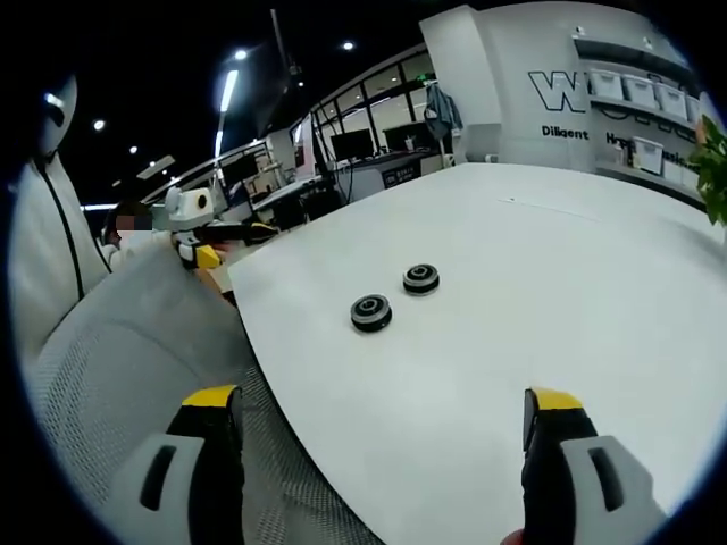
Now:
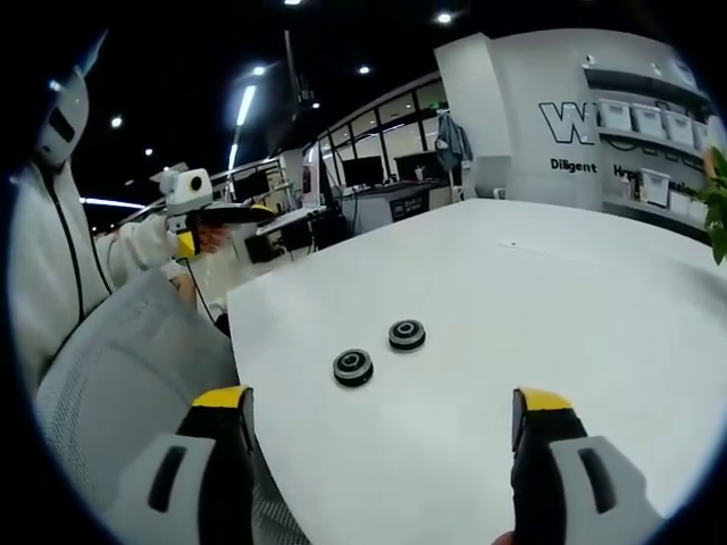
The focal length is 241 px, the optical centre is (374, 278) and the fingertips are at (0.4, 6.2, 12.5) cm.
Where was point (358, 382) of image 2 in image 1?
[376, 326]
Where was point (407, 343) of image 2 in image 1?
[421, 285]
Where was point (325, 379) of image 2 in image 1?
[342, 329]
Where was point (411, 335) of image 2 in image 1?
[425, 277]
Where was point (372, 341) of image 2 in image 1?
[388, 287]
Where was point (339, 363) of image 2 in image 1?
[356, 308]
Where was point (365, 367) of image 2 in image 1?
[383, 311]
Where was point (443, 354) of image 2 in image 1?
[456, 299]
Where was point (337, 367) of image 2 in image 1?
[355, 312]
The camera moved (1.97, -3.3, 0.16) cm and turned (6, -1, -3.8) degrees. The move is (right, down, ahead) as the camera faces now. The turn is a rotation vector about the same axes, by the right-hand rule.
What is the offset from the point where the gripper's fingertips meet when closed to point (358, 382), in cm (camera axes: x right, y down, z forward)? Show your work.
In image 1: (376, 326)
Lens distortion: too large to triangulate
Depth ≈ 23.1 cm
Right of the camera ≈ -1.7 cm
Down from the camera ≈ 10.6 cm
Offset = (right, down, depth) - fingertips = (-1.7, 10.6, 23.1) - (0.4, 6.2, 12.5) = (-2.1, 4.4, 10.6) cm
Between the fingers? no
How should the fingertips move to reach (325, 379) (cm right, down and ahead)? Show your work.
In image 1: (342, 329)
Lens distortion: too large to triangulate
Depth ≈ 25.1 cm
Right of the camera ≈ -5.6 cm
Down from the camera ≈ 11.4 cm
Offset = (right, down, depth) - fingertips = (-5.6, 11.4, 25.1) - (0.4, 6.2, 12.5) = (-6.0, 5.2, 12.6) cm
Between the fingers? no
